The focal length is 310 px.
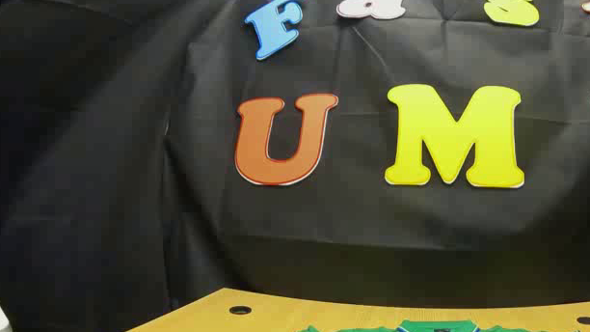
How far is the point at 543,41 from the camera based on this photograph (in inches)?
23.90

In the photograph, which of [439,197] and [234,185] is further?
[234,185]

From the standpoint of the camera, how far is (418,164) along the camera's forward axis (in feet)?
2.24

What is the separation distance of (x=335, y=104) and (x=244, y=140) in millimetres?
282

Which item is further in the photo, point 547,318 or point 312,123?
point 312,123

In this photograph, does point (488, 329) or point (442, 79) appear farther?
point (442, 79)

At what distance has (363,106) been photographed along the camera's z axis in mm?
791

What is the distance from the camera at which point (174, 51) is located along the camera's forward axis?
998 mm

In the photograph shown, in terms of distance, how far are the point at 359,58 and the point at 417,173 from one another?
424 millimetres

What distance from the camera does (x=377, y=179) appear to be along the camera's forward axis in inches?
28.37

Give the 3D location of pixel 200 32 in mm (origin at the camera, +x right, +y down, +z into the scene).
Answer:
(-410, -595, 1075)

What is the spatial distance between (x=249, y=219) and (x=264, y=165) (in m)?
0.17

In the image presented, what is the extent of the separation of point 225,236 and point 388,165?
0.50 metres

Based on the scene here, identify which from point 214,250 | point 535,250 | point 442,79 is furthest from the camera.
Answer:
point 214,250

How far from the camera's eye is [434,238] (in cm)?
62.6

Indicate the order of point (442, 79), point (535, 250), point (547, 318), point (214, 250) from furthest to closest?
point (214, 250) → point (442, 79) → point (535, 250) → point (547, 318)

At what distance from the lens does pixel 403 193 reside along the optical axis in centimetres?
68.3

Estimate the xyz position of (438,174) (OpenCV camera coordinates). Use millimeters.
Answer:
(326, 15, 656)

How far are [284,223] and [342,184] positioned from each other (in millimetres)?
187

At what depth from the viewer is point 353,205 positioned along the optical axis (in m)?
0.73

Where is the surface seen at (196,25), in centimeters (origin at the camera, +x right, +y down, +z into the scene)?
(-43.2, -62.9, 106.4)

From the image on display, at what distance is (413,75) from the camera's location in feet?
2.46

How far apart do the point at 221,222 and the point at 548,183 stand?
2.805 ft
